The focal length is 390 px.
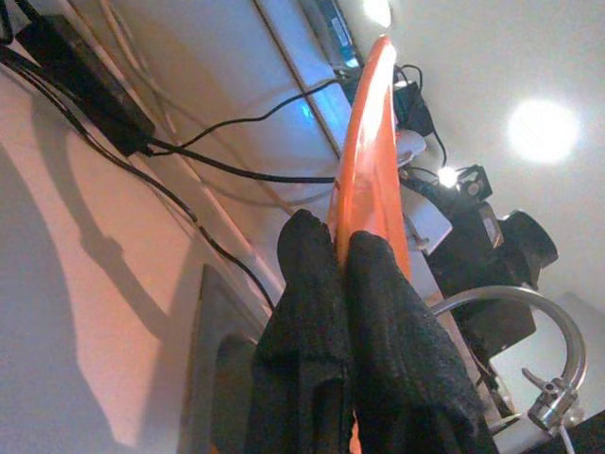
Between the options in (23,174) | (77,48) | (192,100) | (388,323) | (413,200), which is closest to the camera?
(388,323)

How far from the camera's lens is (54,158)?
27.5cm

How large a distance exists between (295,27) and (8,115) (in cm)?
26.3

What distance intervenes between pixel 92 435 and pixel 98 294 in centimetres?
8.6

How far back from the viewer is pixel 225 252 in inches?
19.42

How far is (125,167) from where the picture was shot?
37.4 cm

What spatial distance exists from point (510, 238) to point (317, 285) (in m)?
0.784

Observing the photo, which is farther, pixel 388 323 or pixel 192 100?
pixel 192 100

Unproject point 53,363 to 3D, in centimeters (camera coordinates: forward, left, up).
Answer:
(18.3, 12.0, -6.3)

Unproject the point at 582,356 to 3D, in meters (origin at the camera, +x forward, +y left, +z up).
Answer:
(0.412, -0.299, -0.135)

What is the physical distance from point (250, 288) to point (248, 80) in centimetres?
26.7

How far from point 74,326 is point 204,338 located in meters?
0.143

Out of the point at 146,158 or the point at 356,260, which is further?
the point at 146,158

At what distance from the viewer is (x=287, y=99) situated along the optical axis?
42.0cm

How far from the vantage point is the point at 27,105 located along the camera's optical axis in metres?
0.280

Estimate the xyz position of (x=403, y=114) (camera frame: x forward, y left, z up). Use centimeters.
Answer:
(50.4, -12.9, 15.2)

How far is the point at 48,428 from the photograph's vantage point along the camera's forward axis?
0.163 meters

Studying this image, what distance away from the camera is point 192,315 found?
342 millimetres

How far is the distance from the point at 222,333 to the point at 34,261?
20.6 cm

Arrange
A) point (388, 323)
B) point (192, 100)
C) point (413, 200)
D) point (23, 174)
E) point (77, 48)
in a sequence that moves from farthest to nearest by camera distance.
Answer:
point (413, 200)
point (192, 100)
point (77, 48)
point (23, 174)
point (388, 323)

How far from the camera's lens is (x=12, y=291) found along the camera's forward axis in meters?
0.184

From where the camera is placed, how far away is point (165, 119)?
1.353 feet

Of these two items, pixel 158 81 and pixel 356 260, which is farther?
pixel 158 81
